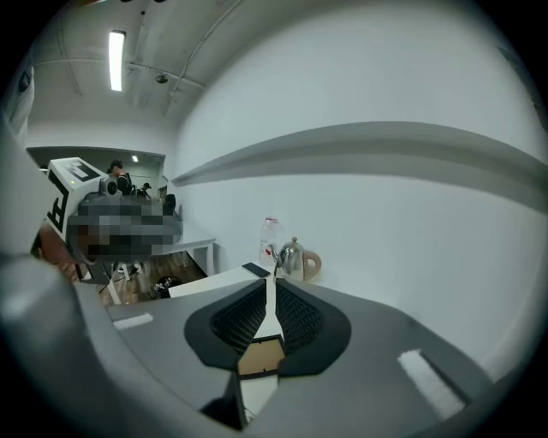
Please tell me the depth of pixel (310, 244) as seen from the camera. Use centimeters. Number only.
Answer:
67.0
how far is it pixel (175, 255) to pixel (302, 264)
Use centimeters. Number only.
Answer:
268.4
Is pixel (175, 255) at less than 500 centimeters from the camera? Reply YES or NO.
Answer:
YES
